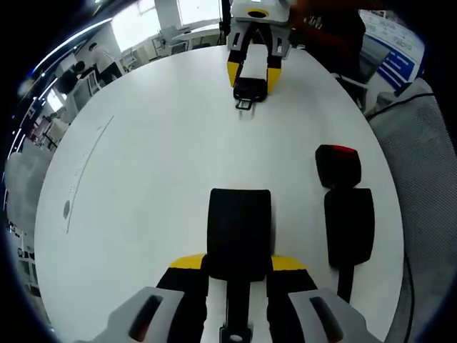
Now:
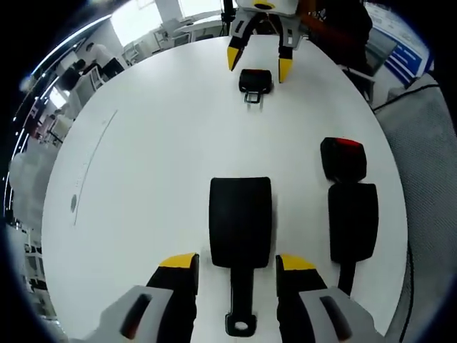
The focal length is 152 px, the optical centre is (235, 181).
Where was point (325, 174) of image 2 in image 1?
[321, 181]
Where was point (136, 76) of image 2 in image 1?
[132, 83]
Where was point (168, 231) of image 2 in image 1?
[164, 241]
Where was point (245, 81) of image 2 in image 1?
[239, 89]
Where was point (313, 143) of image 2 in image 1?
[307, 150]
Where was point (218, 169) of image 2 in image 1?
[215, 178]
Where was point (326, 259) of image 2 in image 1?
[324, 264]
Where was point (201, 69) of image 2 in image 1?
[195, 77]
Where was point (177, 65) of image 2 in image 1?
[172, 73]
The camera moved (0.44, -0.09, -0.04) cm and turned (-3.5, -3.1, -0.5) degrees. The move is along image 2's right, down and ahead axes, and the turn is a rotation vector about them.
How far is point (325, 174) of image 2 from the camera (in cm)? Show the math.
In image 1: (321, 181)
Lens distortion: too large to triangulate
Estimated depth ~ 14.1 cm
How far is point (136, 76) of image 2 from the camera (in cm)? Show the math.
In image 1: (132, 83)
Lens distortion: too large to triangulate
Estimated depth ~ 32.2 cm
